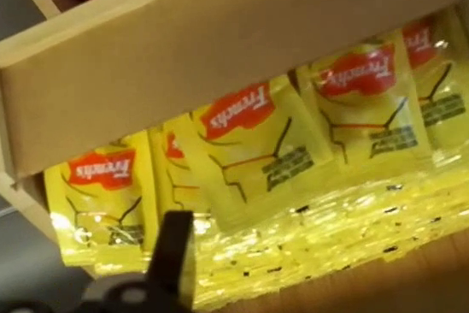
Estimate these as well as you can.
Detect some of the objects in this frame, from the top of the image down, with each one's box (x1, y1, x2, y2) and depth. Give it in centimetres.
yellow mayonnaise packet: [296, 32, 432, 176], 20.0 cm
yellow mayonnaise packet: [173, 75, 337, 231], 19.9 cm
yellow mayonnaise packet: [44, 132, 159, 275], 22.4 cm

